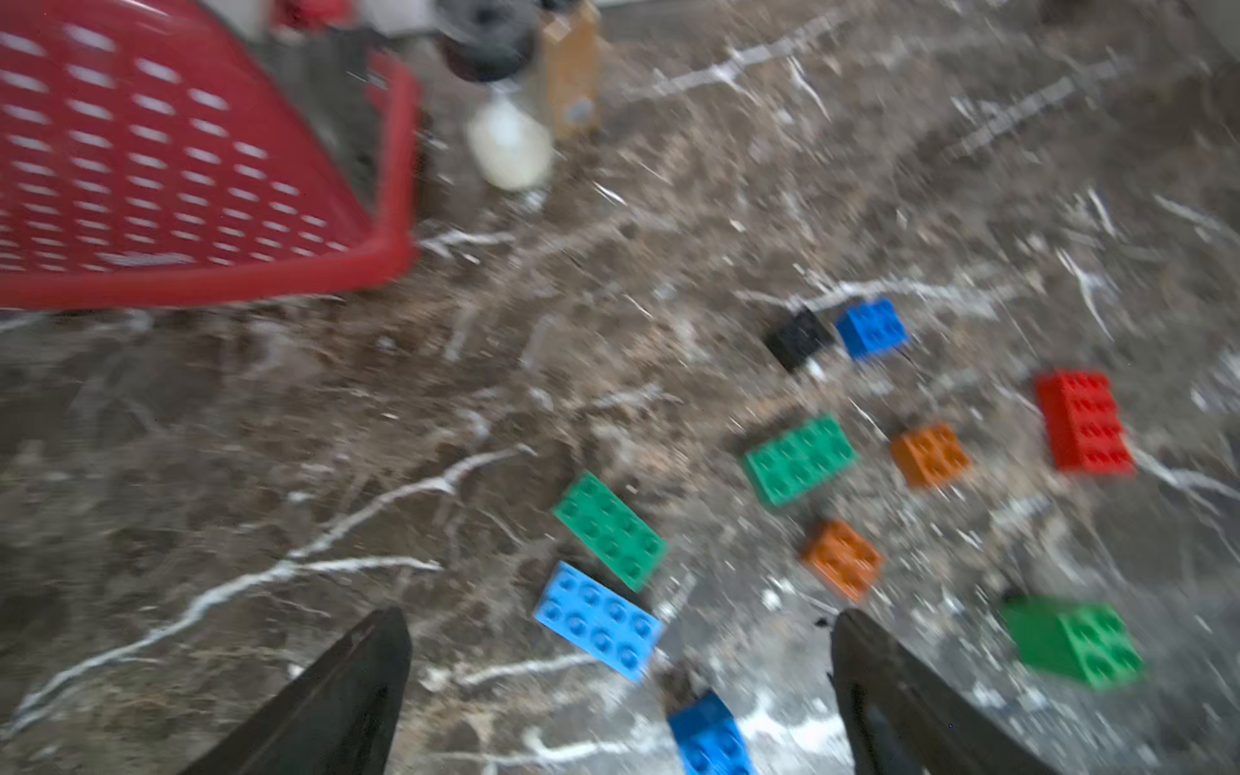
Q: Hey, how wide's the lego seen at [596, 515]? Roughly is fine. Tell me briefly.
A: 3 cm
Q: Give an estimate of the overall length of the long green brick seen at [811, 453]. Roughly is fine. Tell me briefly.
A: It comes to about 7 cm.
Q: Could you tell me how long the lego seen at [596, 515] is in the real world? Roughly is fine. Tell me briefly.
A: 6 cm, roughly.
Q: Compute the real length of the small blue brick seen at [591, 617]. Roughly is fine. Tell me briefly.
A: 7 cm.
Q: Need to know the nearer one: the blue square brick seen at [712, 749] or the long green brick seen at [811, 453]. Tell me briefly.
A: Pretty sure it's the blue square brick.
